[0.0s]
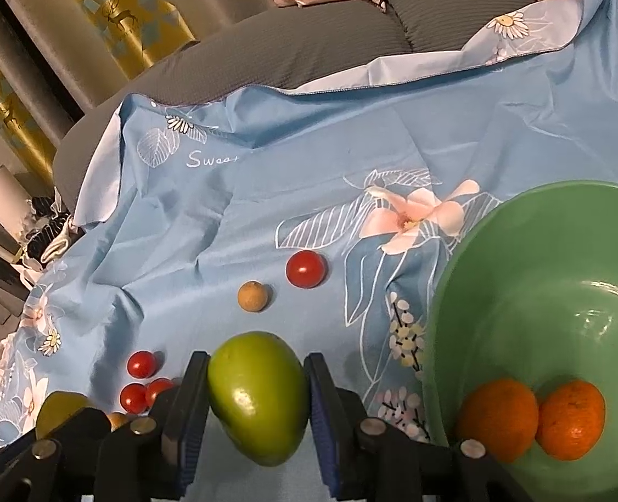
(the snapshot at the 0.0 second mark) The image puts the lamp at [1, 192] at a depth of 79 centimetres.
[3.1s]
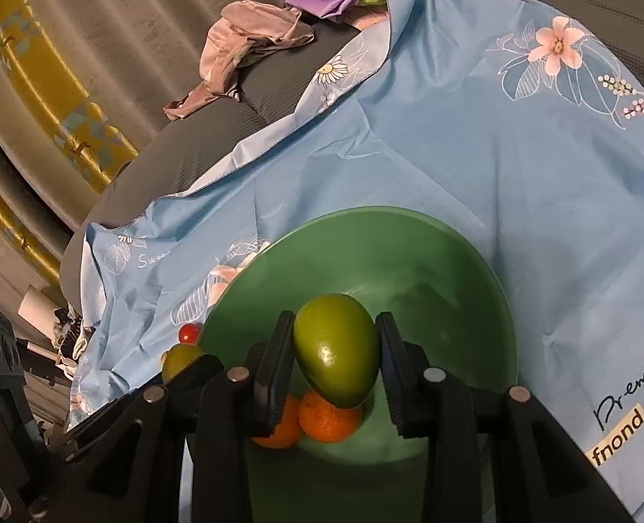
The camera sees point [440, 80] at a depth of 40 centimetres.
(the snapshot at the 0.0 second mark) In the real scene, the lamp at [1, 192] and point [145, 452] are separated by 128 centimetres, point to point.
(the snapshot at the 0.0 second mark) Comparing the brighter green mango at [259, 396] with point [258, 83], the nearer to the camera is the brighter green mango at [259, 396].
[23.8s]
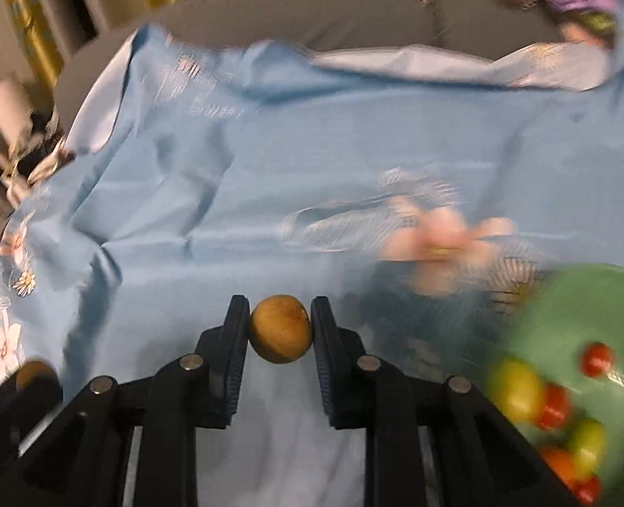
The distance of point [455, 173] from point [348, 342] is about 25 centimetres.
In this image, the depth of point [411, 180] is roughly 28 centimetres.
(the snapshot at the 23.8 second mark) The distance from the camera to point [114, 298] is 25 centimetres.
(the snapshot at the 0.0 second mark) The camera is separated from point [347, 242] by 28 centimetres.
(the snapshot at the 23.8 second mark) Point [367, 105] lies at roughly 39 centimetres from the camera.
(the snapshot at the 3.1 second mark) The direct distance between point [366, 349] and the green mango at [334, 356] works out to 1 centimetre.
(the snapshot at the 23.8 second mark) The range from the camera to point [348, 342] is 9 centimetres.
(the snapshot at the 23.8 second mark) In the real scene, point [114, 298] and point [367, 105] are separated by 40 centimetres, point to point.
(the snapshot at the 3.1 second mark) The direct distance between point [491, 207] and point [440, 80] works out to 32 centimetres.
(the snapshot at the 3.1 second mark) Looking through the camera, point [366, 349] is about 10 centimetres away.
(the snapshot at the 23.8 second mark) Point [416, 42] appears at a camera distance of 36 centimetres.
